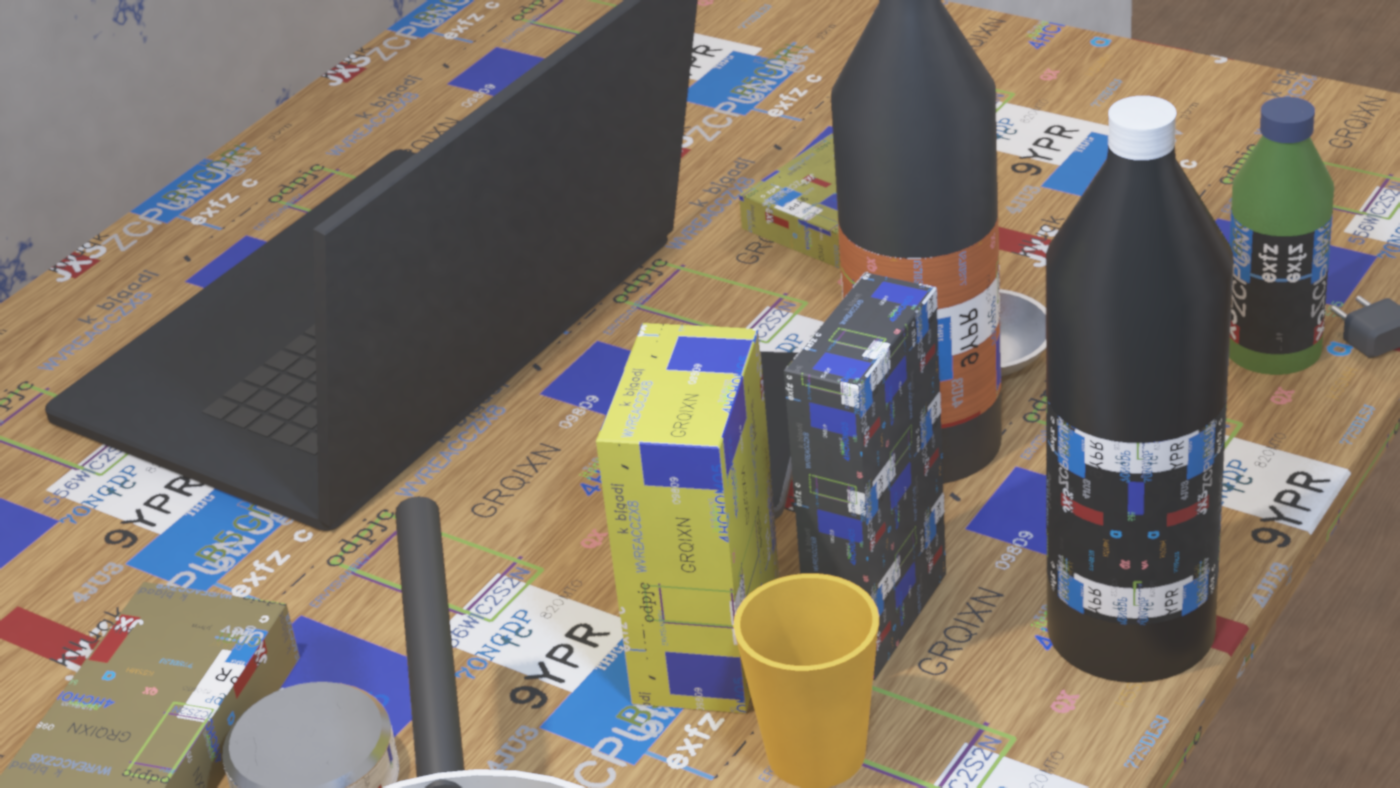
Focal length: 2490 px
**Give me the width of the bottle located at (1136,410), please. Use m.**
0.09

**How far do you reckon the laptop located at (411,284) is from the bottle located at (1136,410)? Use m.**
0.43

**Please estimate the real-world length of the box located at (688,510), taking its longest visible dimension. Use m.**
0.20

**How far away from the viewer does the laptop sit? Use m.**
1.39

